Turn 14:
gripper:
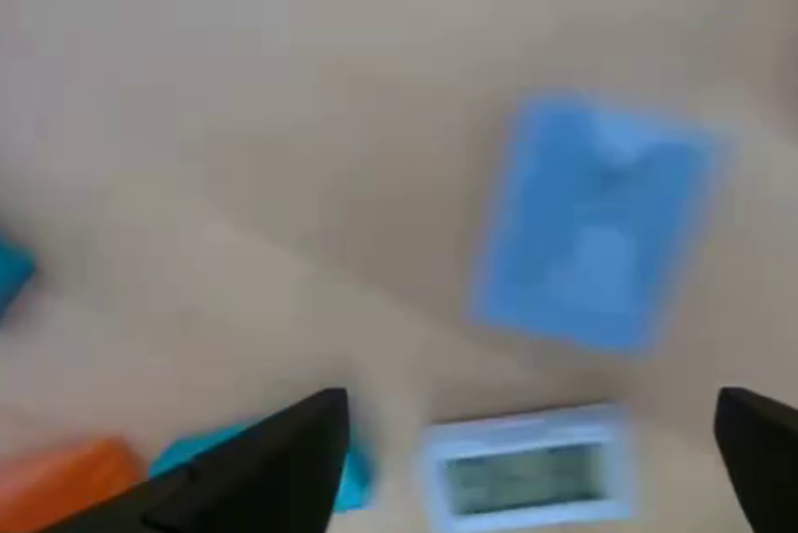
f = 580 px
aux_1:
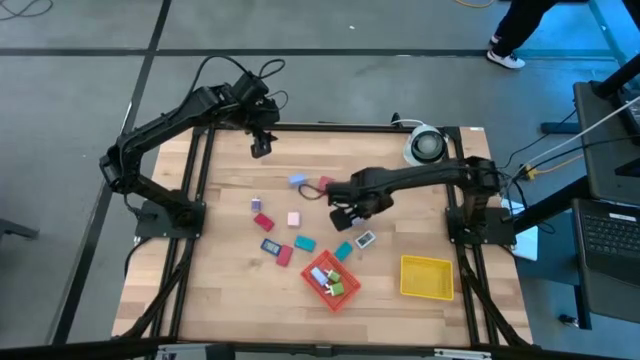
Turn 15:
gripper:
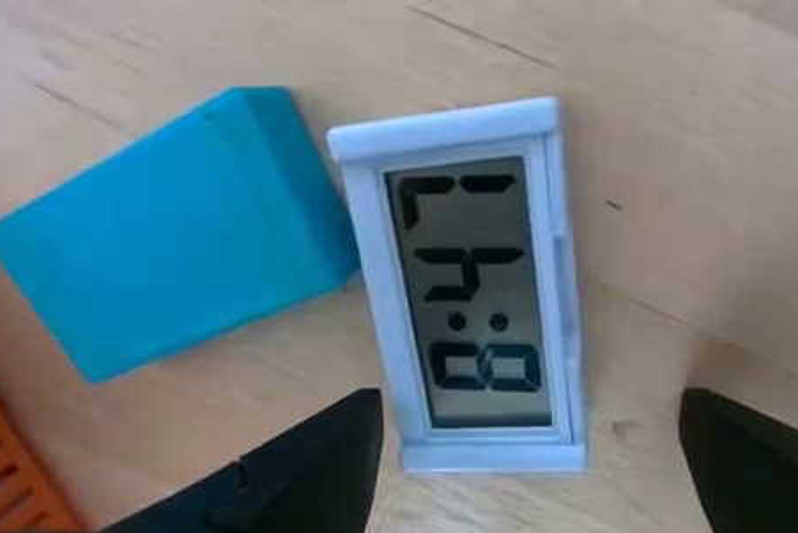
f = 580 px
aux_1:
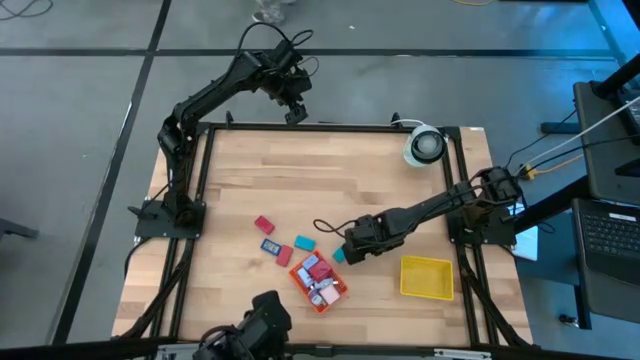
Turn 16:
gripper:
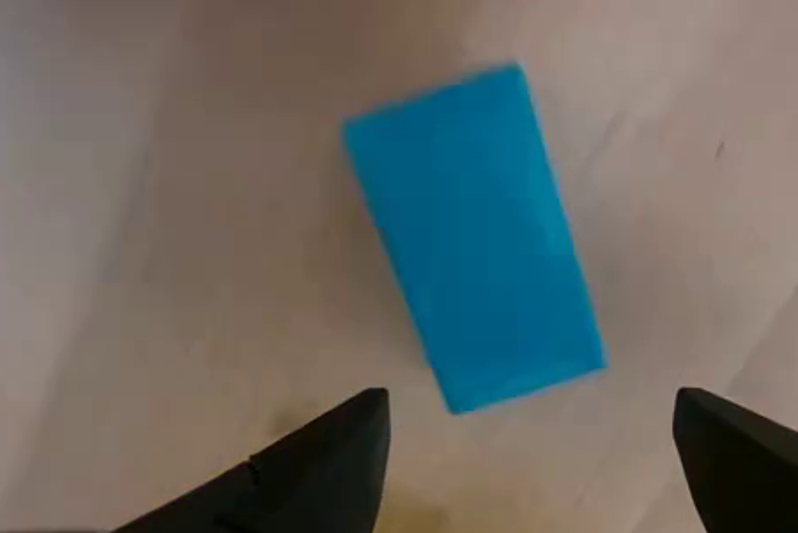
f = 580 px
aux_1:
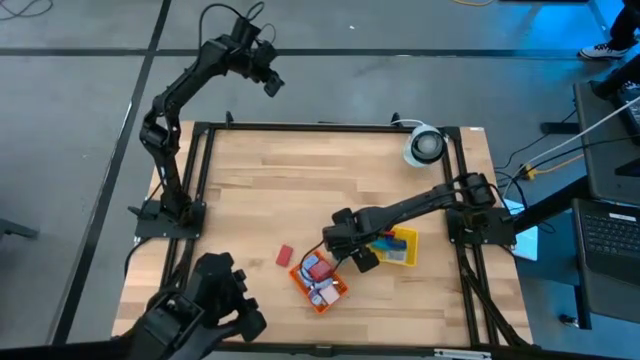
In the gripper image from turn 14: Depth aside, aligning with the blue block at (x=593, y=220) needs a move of 14 mm to the right and 30 mm up.
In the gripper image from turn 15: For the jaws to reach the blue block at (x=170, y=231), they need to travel 62 mm to the left, 36 mm up and 4 mm back.
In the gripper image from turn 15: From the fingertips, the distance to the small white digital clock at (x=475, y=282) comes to 30 mm.
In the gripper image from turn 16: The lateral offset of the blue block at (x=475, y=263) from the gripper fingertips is 13 mm to the left.
